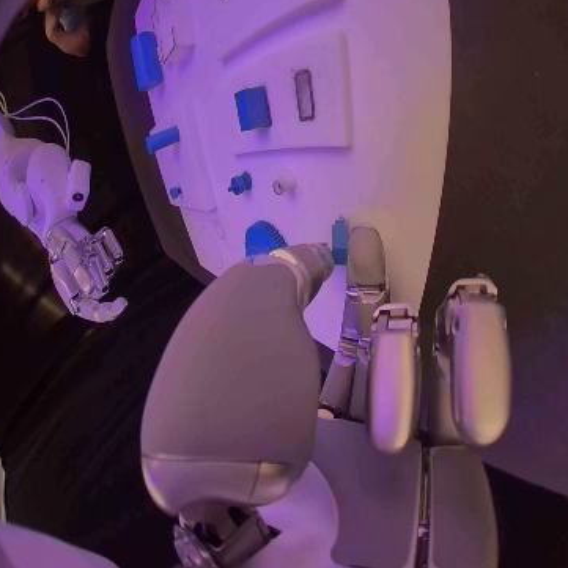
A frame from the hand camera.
Prompt: Is the separation between the point at column 287, row 126 and the camera under 6.6 centimeters? Return a boolean.
Response: false

Prompt: Find a small blue peg and give the pixel.
Response: column 342, row 238

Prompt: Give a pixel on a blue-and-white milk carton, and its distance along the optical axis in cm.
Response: no blue-and-white milk carton in this image

